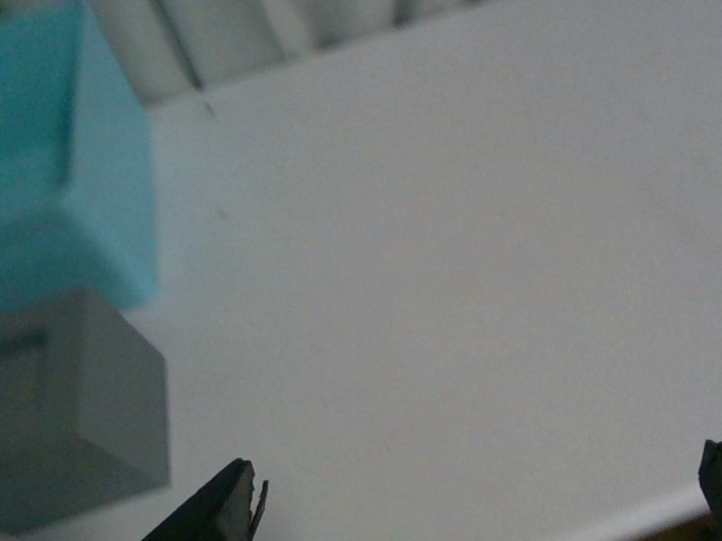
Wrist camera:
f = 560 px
(1) Operator question: is the square-recess cube at pixel (x=65, y=384) on the right of the gripper?
Solution: nope
(2) How far does the TCP still need to travel forward to reach the level of the square-recess cube at pixel (x=65, y=384) (centimetres)? Leave out the unit.
Solution: 13.4
